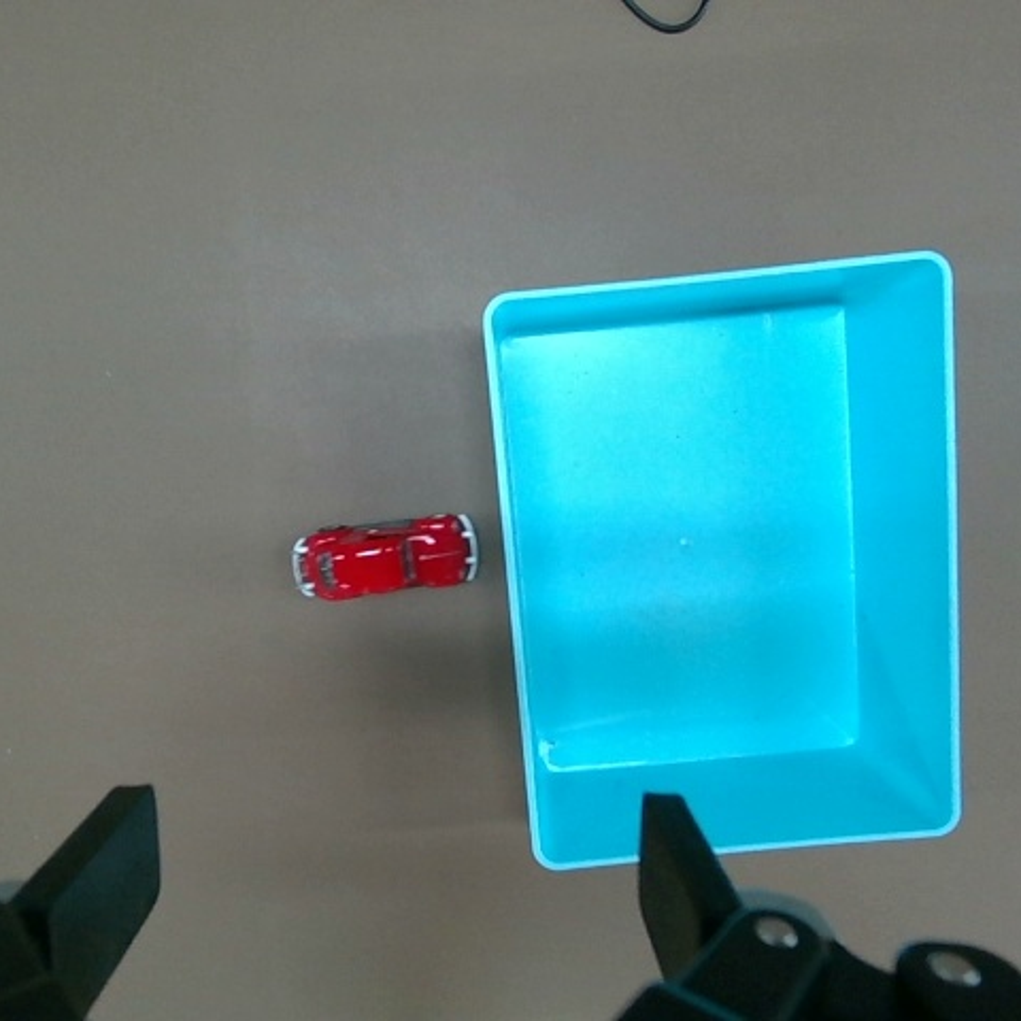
need width of the toy seen at x=343, y=562
Use m. Return JSON.
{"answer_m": 0.041}
What's the real length of the toy seen at x=343, y=562, longest dimension, in m? Return JSON.
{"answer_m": 0.116}
Find the distance between the blue box and the camera. Use m. Return JSON.
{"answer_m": 0.526}
